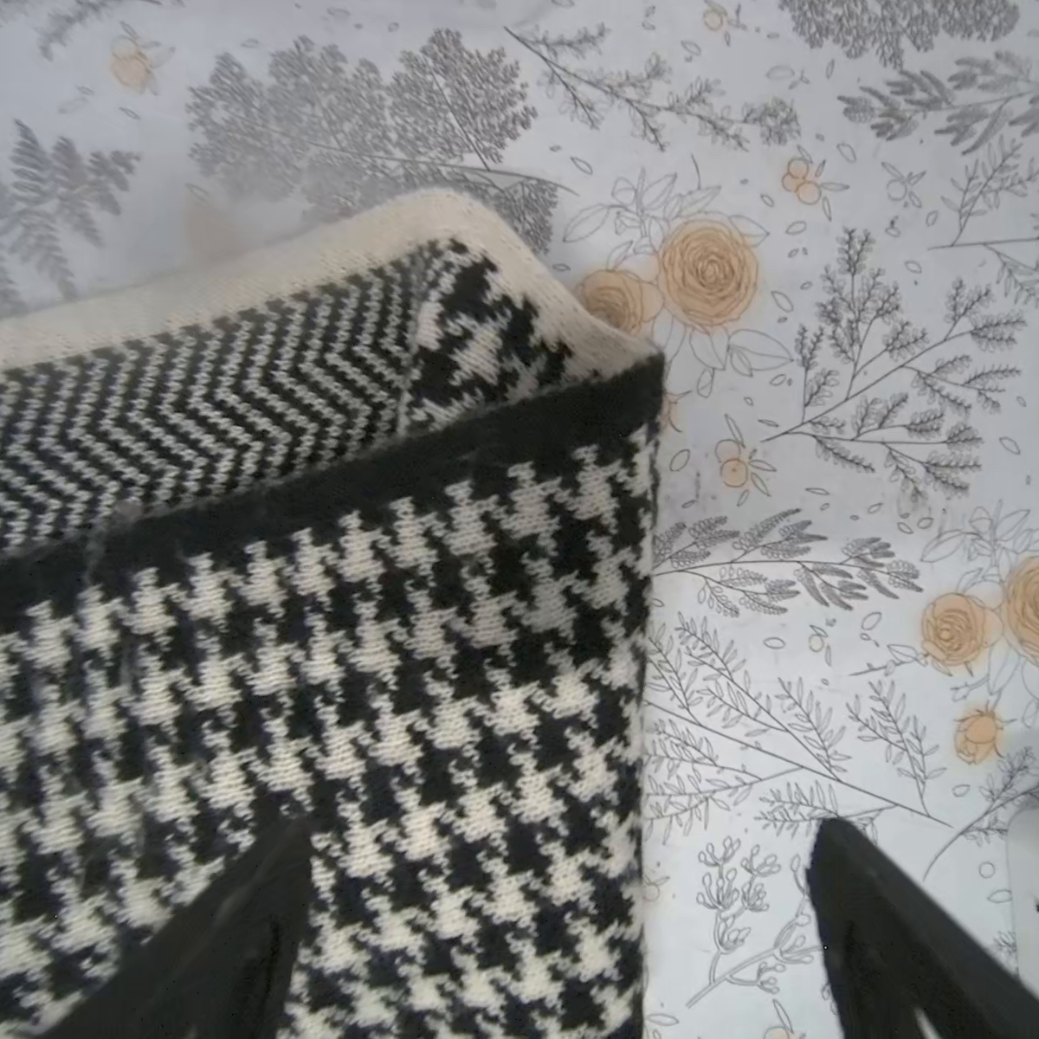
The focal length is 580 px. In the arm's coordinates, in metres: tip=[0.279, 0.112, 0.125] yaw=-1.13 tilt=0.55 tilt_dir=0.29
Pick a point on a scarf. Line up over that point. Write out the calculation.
Scarf: pixel (190, 560)
Where the gripper would land: (540, 729)
Gap right in the image ≈ -0.107 m
Gap up in the image ≈ 0.045 m
Image right, in the arm's axes = (cos(yaw), sin(yaw)) = (cos(-1.13), sin(-1.13)) = (0.427, -0.904)
Image up, in the arm's axes = (-sin(yaw), cos(yaw)) = (0.904, 0.427)
Move = gap right × image right + gap up × image up = -0.107 × (0.427, -0.904) + 0.045 × (0.904, 0.427) = (-0.005, 0.116) m
Target = tip + move = (0.279, 0.112) + (-0.005, 0.116) = (0.274, 0.228) m
Distance to move = √((-0.005)² + 0.116²) = 0.116 m
Lined up before moving (within 0.02 m)? 0.116 ≥ 0.02, so no
